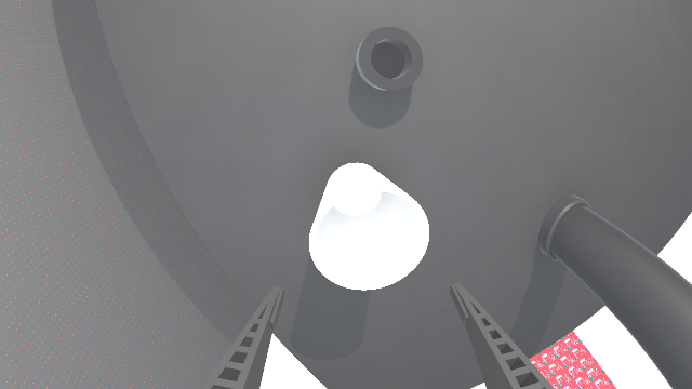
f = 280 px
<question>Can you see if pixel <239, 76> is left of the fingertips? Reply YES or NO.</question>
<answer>YES</answer>
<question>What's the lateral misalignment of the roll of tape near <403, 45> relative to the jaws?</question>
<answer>3.3 centimetres to the right</answer>
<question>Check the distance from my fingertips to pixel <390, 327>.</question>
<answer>23.8 centimetres</answer>
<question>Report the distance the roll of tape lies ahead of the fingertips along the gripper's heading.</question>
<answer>12.0 centimetres</answer>
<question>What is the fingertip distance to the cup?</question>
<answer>11.0 centimetres</answer>
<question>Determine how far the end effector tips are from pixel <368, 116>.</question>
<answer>15.0 centimetres</answer>
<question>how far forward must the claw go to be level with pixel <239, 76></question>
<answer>12.3 centimetres</answer>
